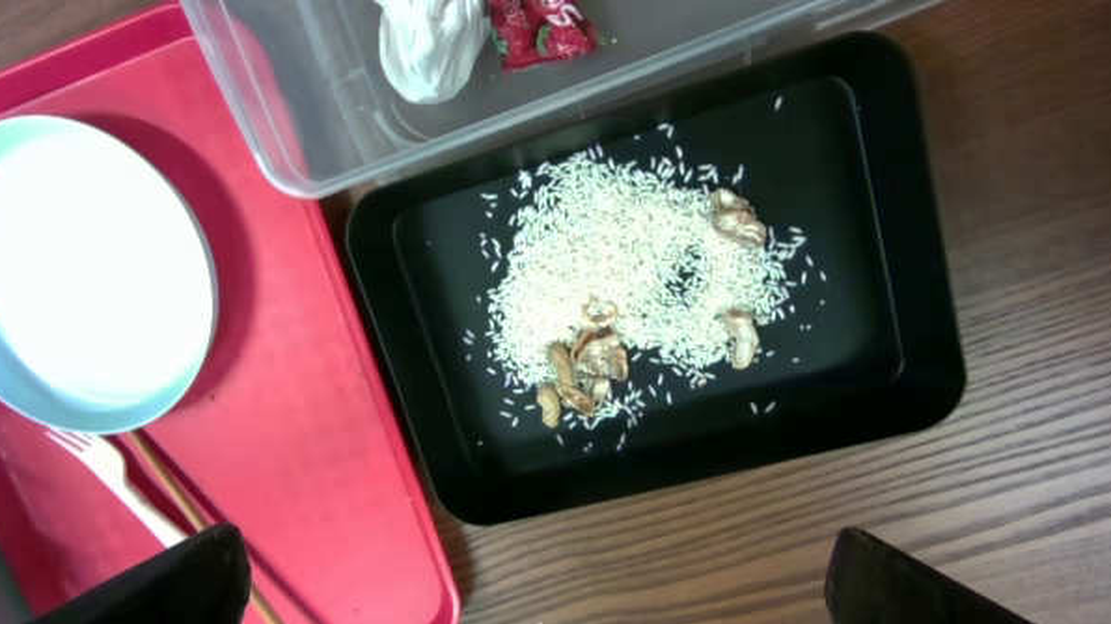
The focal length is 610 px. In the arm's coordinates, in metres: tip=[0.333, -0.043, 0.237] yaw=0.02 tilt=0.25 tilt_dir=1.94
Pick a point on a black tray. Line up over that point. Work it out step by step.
Black tray: at (830, 149)
Going straight down, the gripper lands at: (577, 311)
Gap right in the image: about 0.126 m
Gap up in the image: about 0.085 m
Image right, in the arm's axes = (cos(yaw), sin(yaw)) = (cos(0.02), sin(0.02)) = (1.000, 0.020)
Image up, in the arm's axes = (-sin(yaw), cos(yaw)) = (-0.020, 1.000)
Move = gap right * image right + gap up * image up = 0.126 * (1.000, 0.020) + 0.085 * (-0.020, 1.000) = (0.124, 0.088) m
Goal = tip + move = (0.333, -0.043) + (0.124, 0.088) = (0.457, 0.045) m
Distance to move = sqrt(0.124^2 + 0.088^2) = 0.152 m
Lined up before the move (within 0.02 m)? 0.152 >= 0.02, so no
